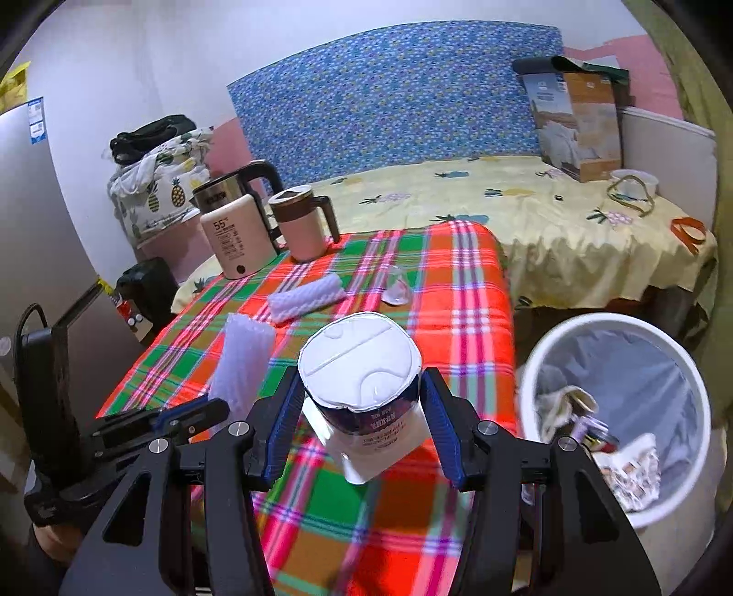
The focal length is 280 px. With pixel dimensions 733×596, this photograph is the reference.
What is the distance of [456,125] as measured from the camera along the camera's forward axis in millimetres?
1187

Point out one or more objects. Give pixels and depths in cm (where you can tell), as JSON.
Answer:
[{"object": "cup", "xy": [367, 390], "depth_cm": 10.5}, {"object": "bin", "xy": [619, 413]}]

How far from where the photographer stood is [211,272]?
0.84 metres

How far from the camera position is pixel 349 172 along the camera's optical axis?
4.816 feet

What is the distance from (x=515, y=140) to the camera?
1.15m

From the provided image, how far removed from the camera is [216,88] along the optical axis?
117.0 cm

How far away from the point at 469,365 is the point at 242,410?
208 mm

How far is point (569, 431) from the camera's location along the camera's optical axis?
0.616ft

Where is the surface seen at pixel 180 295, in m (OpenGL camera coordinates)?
(-0.625, 0.030, -0.856)

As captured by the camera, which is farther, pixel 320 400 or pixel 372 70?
pixel 372 70

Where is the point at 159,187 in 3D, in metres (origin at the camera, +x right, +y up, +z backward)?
(-0.857, 0.507, -0.921)

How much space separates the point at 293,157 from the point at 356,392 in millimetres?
1661

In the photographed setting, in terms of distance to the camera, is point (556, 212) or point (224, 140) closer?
point (556, 212)

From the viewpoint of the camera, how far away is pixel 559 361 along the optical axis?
25.4 centimetres

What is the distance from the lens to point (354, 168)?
4.744ft

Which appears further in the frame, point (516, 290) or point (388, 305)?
point (516, 290)

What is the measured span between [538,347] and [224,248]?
56.9cm

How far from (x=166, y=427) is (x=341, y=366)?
0.13 metres
